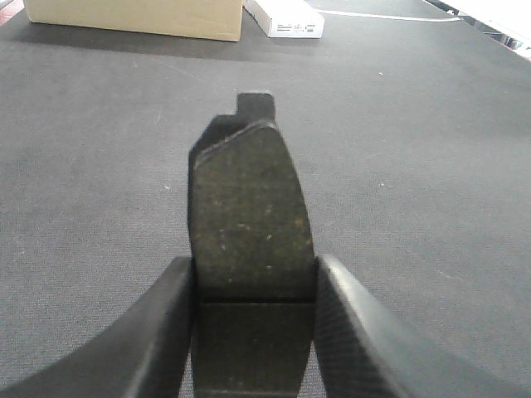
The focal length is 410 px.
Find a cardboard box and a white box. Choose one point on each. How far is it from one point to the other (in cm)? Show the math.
Cardboard box: at (192, 18), depth ≈ 89.4 cm
White box: at (283, 18), depth ≈ 97.3 cm
Difference in the image plane ≈ 20.4 cm
Depth difference = 97.3 - 89.4 = 7.9 cm
Straight-line distance = √(difference in the image plane² + depth difference²) = √(20.4² + 7.9²) = 21.9 cm
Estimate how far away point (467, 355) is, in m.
0.347
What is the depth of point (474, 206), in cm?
51.9
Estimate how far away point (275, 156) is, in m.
0.113
